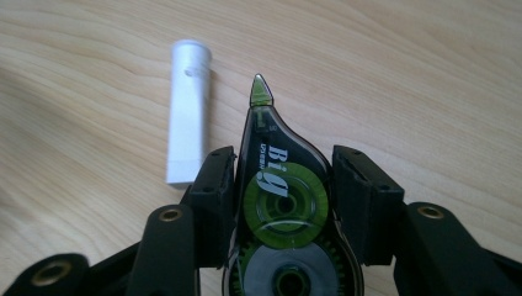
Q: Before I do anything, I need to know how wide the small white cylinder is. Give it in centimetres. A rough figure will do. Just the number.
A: 2
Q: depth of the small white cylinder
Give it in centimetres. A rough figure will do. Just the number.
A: 16
